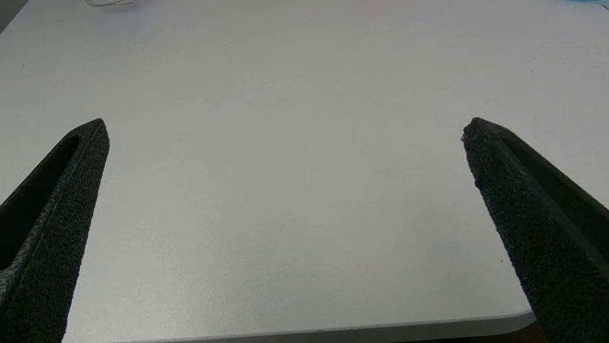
| depth at point <605, 271> | 78 mm |
| point <497, 36> distance from viewpoint | 407 mm |
| depth order point <44, 198> vs point <125, 53> - farther | point <125, 53> |
| line length point <224, 260> to point <125, 53> | 263 mm |
| distance from camera to point <224, 260> | 255 mm |
| point <59, 322> camera depth | 86 mm |
| est. distance point <59, 322> to point <605, 271> | 97 mm |
